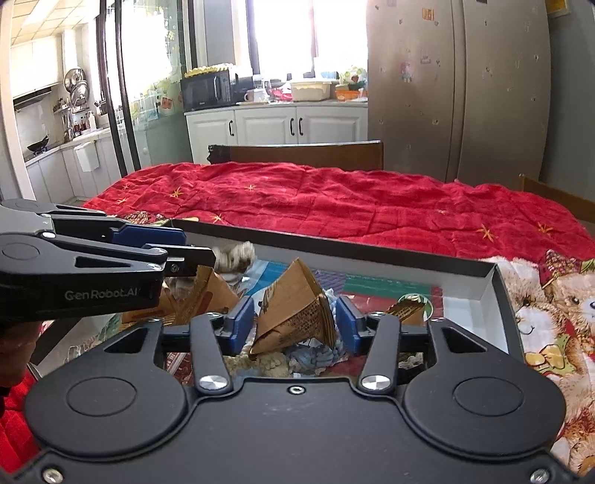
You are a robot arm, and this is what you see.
**Question:** Does the shallow box seen at column 495, row 276 or the quilt seen at column 335, row 209 sit farther from the camera?
[A] the quilt [B] the shallow box
**Answer:** [A]

**Question:** Would the fridge seen at column 457, row 93 be farther from the viewpoint than point column 93, row 86?
[A] Yes [B] No
**Answer:** [B]

**Question:** Can you see whether point column 278, row 215 or point column 369, row 366 is farther from the camera?
[A] point column 278, row 215 [B] point column 369, row 366
**Answer:** [A]

**Question:** Given point column 348, row 75 and point column 86, row 171, return the one farther from the camera.
[A] point column 86, row 171 [B] point column 348, row 75
**Answer:** [A]

**Question:** From where the camera stands, is point column 288, row 472 or point column 166, row 84 closer?
[A] point column 166, row 84 [B] point column 288, row 472
**Answer:** [B]

